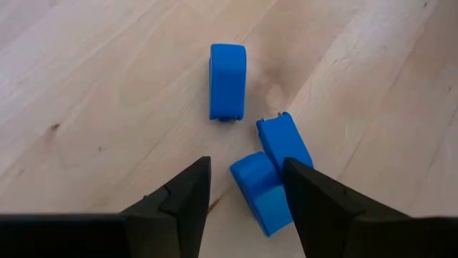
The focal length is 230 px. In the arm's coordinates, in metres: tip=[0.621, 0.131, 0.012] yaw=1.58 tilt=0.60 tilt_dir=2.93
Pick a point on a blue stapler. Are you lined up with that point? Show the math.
Blue stapler: at (268, 168)
Spot straight below the gripper: (251, 168)
Offset right in the picture ≈ 0.008 m
Offset up in the picture ≈ 0.000 m
Picture right, in the arm's axes = (cos(yaw), sin(yaw)) = (cos(1.58), sin(1.58)) = (-0.009, 1.000)
Picture up, in the arm's axes = (-sin(yaw), cos(yaw)) = (-1.000, -0.009)
Move = offset right × picture right + offset up × picture up = 0.008 × (-0.009, 1.000) + 0.000 × (-1.000, -0.009) = (0.000, 0.008) m
Target = tip + move = (0.621, 0.131) + (0.000, 0.008) = (0.621, 0.139) m
Distance to move = √(0.000² + 0.008²) = 0.008 m
Lined up (within 0.02 m)? 0.008 < 0.02, so yes
